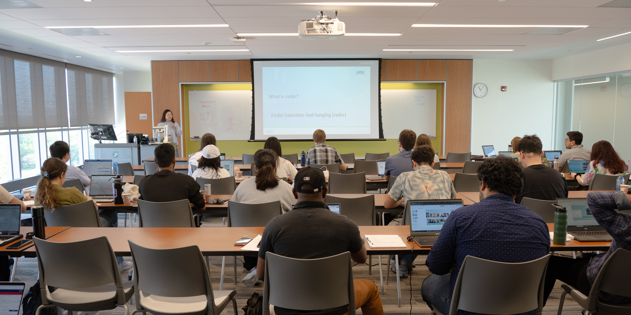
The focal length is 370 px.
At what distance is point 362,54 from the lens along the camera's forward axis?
26.8 ft

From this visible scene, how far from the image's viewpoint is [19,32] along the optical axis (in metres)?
5.88

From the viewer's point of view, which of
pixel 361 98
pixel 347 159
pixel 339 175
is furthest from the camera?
pixel 361 98

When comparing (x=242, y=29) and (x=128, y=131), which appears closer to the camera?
(x=242, y=29)

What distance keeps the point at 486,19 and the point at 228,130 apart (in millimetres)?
6310

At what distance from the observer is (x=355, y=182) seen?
429 cm

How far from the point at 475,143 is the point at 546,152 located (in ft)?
9.46

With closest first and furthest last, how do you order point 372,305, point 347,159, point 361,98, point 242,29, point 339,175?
point 372,305, point 339,175, point 242,29, point 347,159, point 361,98

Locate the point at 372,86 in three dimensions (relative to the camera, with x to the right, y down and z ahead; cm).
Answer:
(132, -164, 841)

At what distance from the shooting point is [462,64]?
29.2ft

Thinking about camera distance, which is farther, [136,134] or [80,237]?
[136,134]

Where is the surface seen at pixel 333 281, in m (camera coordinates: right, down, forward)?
(0.09, 0.58, 1.72)

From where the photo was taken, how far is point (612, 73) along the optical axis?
767 cm

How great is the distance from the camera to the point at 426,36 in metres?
6.20

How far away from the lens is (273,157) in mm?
3170

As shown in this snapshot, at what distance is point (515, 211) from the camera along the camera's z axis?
1730 mm

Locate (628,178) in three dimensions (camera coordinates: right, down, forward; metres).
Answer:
(3.98, 0.27, 4.64)

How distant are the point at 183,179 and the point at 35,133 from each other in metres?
7.64

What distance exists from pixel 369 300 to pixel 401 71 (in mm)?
7574

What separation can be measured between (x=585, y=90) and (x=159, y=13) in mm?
9204

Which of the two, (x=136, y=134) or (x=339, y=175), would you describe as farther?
(x=136, y=134)

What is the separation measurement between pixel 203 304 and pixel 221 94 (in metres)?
7.71

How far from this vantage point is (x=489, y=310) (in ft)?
5.73
